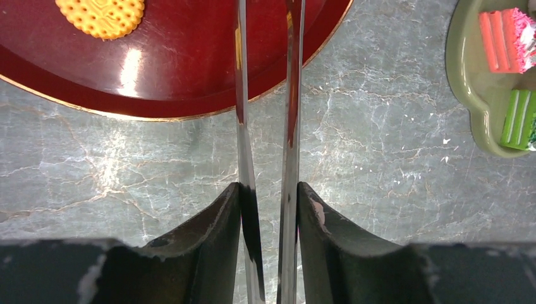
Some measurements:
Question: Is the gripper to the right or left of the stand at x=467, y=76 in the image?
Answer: Left

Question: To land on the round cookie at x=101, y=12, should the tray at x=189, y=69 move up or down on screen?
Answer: Up

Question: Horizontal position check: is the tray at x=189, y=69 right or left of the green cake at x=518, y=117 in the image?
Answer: Left

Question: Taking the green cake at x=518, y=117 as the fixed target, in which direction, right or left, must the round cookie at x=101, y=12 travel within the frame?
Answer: Right

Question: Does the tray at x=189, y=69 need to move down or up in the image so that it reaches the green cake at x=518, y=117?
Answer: Down

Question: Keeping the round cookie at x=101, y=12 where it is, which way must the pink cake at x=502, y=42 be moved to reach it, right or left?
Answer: Left

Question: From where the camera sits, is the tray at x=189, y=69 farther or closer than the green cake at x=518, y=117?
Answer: Closer

